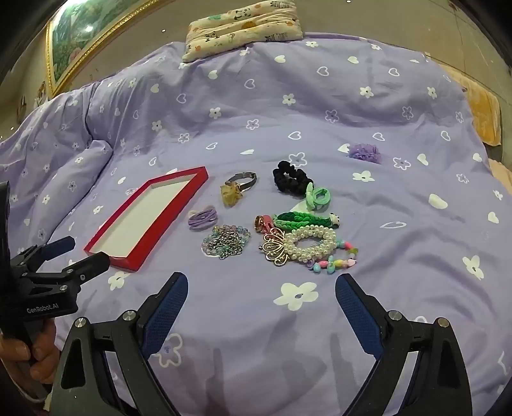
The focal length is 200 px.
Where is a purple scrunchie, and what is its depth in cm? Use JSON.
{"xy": [203, 220], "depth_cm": 30.9}
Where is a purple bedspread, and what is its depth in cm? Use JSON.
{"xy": [425, 217], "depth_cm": 21.4}
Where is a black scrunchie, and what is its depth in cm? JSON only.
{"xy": [296, 184], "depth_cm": 31.0}
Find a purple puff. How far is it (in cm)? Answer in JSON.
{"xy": [363, 152], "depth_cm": 34.9}
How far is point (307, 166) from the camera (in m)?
0.390
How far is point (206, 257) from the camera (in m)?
0.253
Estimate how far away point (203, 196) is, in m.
0.395
